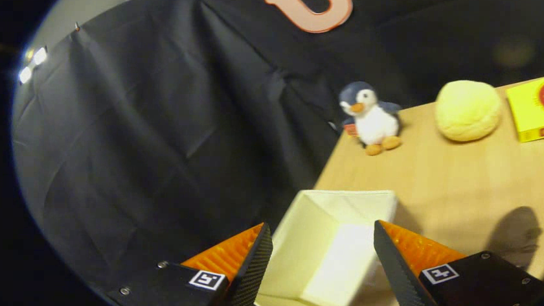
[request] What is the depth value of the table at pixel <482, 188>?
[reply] 24.7 cm
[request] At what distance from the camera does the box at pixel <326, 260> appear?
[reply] 40.3 cm
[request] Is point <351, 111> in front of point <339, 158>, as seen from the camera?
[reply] yes
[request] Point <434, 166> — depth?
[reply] 37.8 cm
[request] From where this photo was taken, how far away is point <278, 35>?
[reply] 83.6 cm
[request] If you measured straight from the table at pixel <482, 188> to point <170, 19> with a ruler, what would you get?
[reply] 152.3 cm
